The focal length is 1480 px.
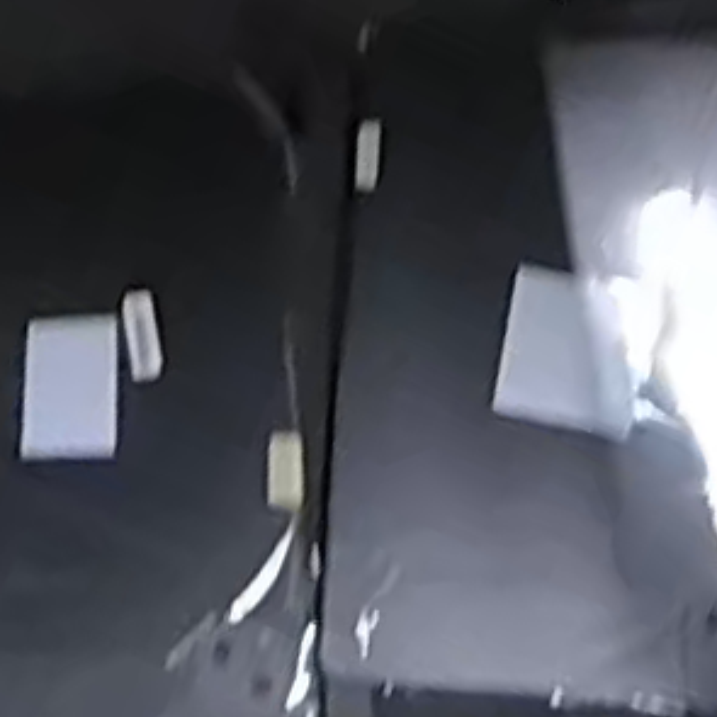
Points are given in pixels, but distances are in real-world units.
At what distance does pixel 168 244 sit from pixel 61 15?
0.098 metres

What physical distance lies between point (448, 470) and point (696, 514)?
3.53 inches

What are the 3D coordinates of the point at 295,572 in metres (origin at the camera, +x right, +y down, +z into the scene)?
(-0.022, 0.076, 0.524)

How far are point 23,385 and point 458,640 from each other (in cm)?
18.5

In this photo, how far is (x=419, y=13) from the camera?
0.590 m

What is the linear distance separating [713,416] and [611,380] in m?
0.041

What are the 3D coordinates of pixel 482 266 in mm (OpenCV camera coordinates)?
(46, -34, 557)

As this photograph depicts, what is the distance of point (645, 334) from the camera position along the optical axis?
1.813 feet

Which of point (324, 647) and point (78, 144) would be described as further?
point (78, 144)

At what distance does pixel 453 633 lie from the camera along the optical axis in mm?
513

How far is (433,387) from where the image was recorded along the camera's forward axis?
54.5 cm

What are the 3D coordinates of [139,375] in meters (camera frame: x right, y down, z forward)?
(-0.081, 0.006, 0.551)

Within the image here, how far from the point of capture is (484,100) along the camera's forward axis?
1.887ft

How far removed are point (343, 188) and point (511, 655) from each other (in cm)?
18.8

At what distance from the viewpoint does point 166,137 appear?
58.4 cm

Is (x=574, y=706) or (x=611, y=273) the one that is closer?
(x=574, y=706)

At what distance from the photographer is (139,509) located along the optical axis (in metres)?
0.538

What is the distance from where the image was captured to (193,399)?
548 millimetres

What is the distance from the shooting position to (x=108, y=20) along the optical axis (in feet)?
1.923

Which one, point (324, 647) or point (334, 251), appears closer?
point (324, 647)

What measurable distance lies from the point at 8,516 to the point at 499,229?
0.690 feet
